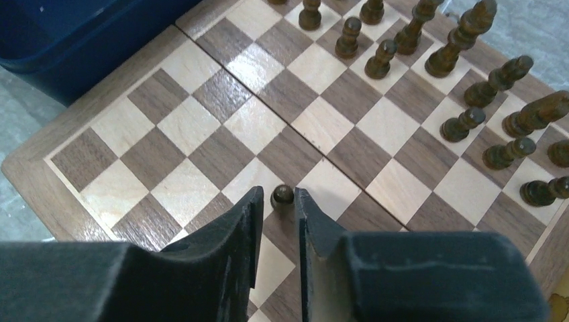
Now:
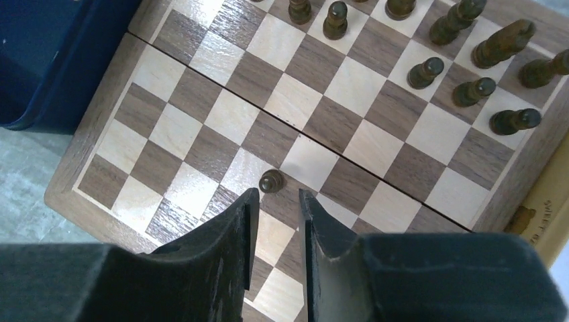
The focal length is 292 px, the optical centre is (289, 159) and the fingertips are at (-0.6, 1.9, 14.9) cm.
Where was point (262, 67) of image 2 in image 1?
[299, 86]
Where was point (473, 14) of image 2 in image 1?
[516, 75]
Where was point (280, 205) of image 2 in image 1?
[284, 231]
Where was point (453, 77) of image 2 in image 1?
[484, 139]
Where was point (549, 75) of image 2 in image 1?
out of view
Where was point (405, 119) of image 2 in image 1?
[435, 168]
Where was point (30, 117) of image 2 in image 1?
[35, 64]
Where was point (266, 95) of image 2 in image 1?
[296, 112]
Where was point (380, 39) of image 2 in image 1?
[418, 90]
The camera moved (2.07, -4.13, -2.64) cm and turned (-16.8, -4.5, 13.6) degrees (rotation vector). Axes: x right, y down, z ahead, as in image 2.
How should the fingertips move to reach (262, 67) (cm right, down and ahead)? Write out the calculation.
In image 1: (299, 86)
Lens distortion: small
Corrected for the turn = (299, 86) rotated by (16.8, 4.5, -13.6) degrees = (294, -18)
Shift in y = -18 - 67 = -85 px
Pixels from centre = -18 - 159 = -177 px
Depth = (focal length · move down - pixels from centre · move ahead) / shift = (292 · (-4.13) - (-177) · (-2.64)) / (-85) = (-1205.96 - 467.28) / (-85) = -1673.24 / (-85) = 19.7 cm
Right of the camera = (x - centre x) · depth / focal length = (262 - 289) · 19.7 / 292 = -1.8 cm
Down from the camera = (y - centre y) · depth / focal length = (67 - 159) · 19.7 / 292 = -6.2 cm
From the fingertips = (right, down, depth) - fingertips = (-1.8, -6.2, 19.7) - (-0.6, 1.9, 14.9) = (-1.2, -8.1, 4.8) cm
Between the fingers? no
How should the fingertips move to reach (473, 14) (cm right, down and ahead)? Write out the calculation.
In image 1: (516, 75)
Lens distortion: small
Corrected for the turn = (516, 75) rotated by (16.8, 4.5, -13.6) degrees = (558, -113)
Shift in y = -113 - 14 = -127 px
Pixels from centre = -113 - 159 = -272 px
Depth = (focal length · move down - pixels from centre · move ahead) / shift = (292 · (-4.13) - (-272) · (-2.64)) / (-127) = (-1205.96 - 718.08) / (-127) = -1924.04 / (-127) = 15.1 cm
Right of the camera ≈ 9.6 cm
Down from the camera ≈ -7.6 cm
From the fingertips = (right, down, depth) - fingertips = (9.6, -7.6, 15.1) - (-0.6, 1.9, 14.9) = (10.2, -9.5, 0.2) cm
Between the fingers? no
